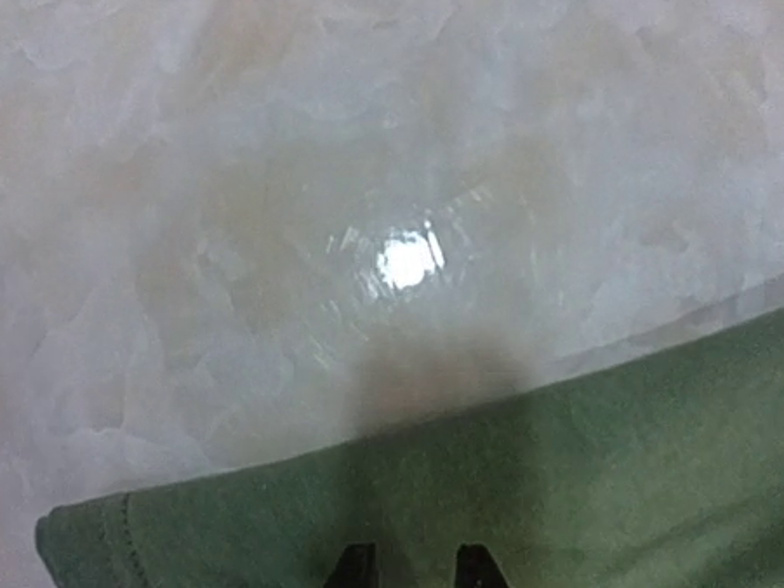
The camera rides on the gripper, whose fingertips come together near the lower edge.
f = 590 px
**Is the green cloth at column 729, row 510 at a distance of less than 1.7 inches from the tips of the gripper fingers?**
No.

